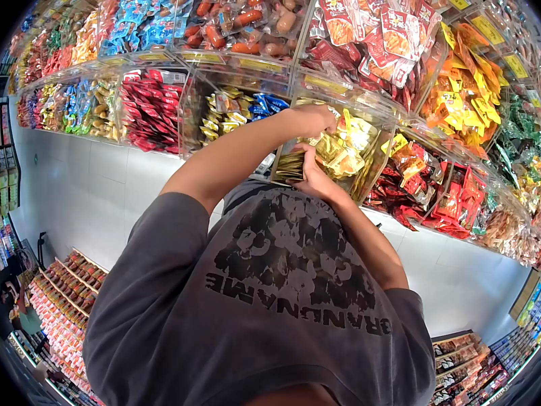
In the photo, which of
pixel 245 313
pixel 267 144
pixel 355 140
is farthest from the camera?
pixel 355 140

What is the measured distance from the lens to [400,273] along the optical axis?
33.2 centimetres

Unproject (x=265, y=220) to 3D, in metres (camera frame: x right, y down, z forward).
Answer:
(-0.009, 0.028, 0.326)

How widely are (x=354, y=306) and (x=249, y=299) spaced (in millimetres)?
125

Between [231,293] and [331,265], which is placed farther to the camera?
[331,265]

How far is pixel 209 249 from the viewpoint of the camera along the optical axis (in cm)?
23.6

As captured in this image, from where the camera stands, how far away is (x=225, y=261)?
21.7cm

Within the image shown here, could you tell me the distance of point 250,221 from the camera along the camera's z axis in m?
0.320

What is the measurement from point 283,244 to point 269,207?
0.270 ft

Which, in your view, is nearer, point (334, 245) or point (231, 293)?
point (231, 293)

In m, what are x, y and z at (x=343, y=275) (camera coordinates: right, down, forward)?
(0.102, 0.101, 0.265)

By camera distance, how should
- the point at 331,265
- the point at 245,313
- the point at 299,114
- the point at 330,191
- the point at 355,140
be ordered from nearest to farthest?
1. the point at 245,313
2. the point at 331,265
3. the point at 299,114
4. the point at 330,191
5. the point at 355,140

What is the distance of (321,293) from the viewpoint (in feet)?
0.729

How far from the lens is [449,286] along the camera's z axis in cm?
166.6

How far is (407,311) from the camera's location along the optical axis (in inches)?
9.61

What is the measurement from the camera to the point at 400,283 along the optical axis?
12.59 inches

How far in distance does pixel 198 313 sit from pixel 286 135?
0.290m

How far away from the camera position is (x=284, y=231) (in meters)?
0.325

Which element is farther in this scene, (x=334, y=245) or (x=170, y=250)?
(x=334, y=245)

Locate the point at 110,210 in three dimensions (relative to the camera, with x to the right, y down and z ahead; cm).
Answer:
(-126.8, 5.6, 127.6)

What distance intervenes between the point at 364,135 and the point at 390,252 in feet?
0.968

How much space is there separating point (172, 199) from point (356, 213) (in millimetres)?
349

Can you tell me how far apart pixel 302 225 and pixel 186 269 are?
214 mm
